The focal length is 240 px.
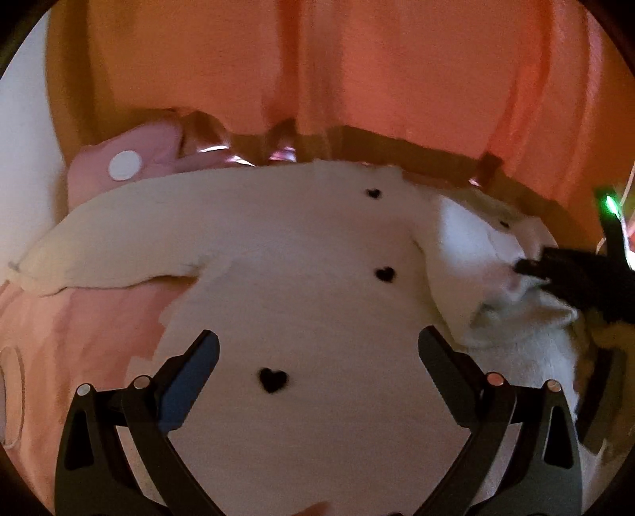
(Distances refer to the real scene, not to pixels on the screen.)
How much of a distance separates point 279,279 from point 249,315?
0.05m

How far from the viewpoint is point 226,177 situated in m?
0.34

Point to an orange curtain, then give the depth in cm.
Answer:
(357, 79), 24.3 cm

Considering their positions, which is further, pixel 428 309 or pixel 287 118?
pixel 287 118

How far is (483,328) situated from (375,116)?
11.24 inches

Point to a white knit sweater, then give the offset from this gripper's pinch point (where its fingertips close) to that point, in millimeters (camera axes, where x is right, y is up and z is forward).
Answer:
(302, 278), offset (-15, 18, 108)

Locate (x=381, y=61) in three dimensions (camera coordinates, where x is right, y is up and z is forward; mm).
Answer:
(76, 238, 213)

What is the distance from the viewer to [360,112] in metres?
0.28

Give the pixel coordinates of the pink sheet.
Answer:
(79,341)

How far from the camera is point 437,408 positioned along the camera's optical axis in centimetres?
14.9

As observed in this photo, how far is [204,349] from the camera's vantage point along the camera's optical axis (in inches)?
3.57

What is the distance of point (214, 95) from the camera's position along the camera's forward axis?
0.838ft

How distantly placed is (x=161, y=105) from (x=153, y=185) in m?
0.12

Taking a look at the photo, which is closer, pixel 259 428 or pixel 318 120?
pixel 259 428

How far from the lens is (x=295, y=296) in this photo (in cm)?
22.4

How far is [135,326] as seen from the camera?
18.0cm

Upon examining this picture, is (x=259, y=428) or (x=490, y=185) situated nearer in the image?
(x=259, y=428)

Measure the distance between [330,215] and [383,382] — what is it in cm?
20.9

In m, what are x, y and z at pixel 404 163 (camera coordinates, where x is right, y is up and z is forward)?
(0.132, 0.148, 0.336)

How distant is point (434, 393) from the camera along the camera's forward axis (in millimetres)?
159

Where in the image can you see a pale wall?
(24,139)
